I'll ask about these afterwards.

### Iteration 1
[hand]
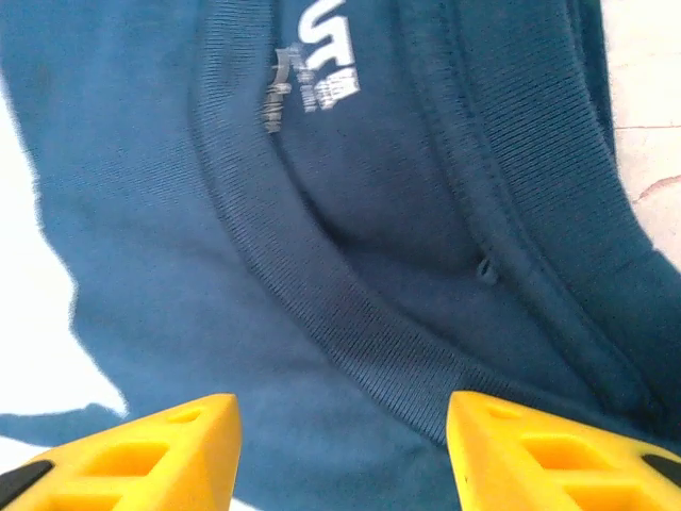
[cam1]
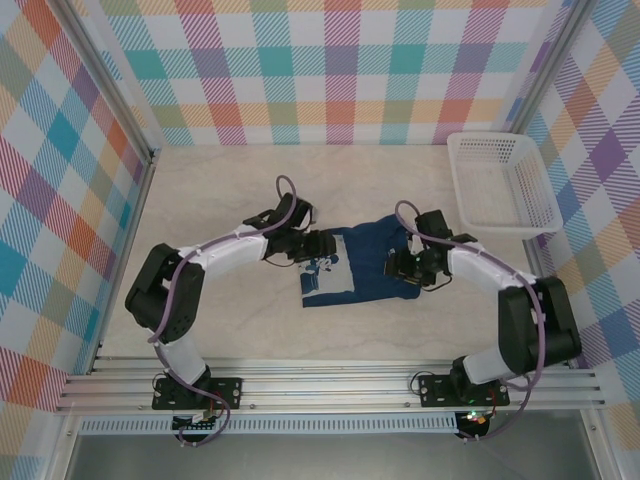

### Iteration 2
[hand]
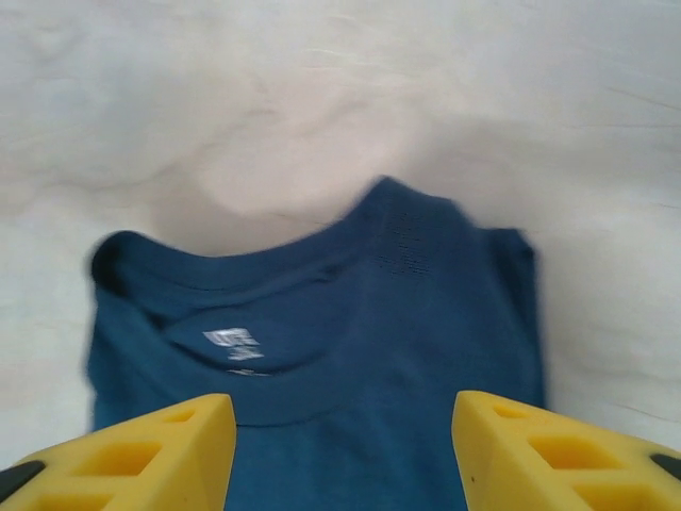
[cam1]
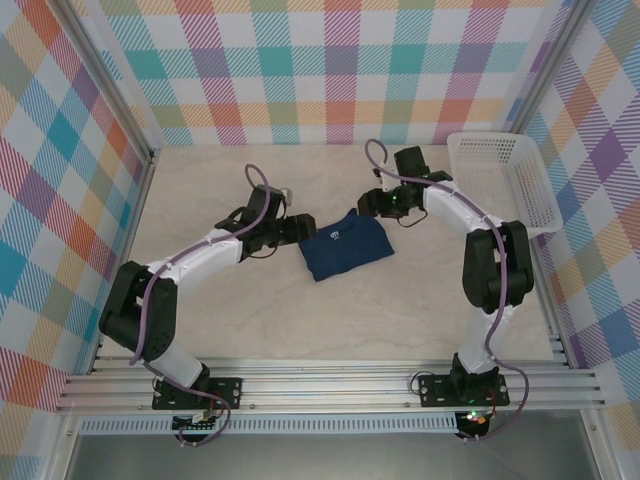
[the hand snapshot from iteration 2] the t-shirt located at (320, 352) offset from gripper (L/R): Left 0.9cm.
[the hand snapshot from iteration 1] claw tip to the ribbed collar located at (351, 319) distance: 2.2cm.
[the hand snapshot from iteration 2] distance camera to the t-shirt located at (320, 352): 18.9cm.
